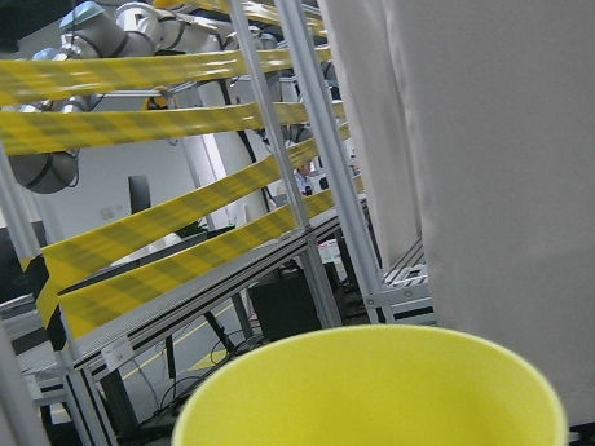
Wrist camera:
Where along the depth axis is the point at x=221, y=63, counting from the camera? Answer: 210.4 centimetres
Tell me which of the point at x=378, y=82 and the point at x=584, y=301 is more distant from the lens. Answer: The point at x=378, y=82
What's the depth to the point at x=443, y=239? Answer: 83.4 centimetres
Report the depth value at the point at x=515, y=157. Answer: 79.2 centimetres
Along the viewing direction, how far away is the point at x=66, y=79? Answer: 145.1 centimetres
What's the z-distance of the point at x=564, y=51 from the camera? Answer: 74.8 centimetres
